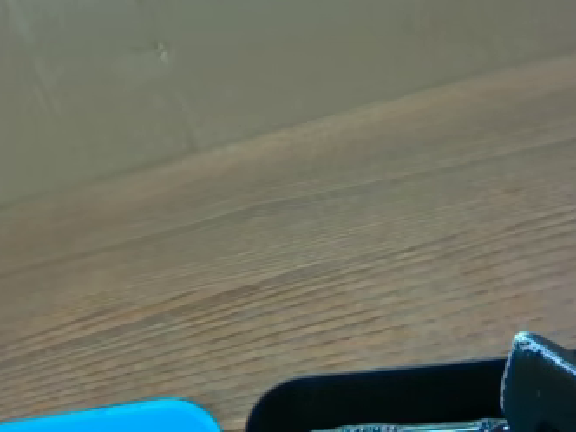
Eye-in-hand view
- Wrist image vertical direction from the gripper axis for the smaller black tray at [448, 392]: Down.
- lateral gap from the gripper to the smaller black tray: Right by 9.7 centimeters.
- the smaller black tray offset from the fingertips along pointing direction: 11.4 centimeters.
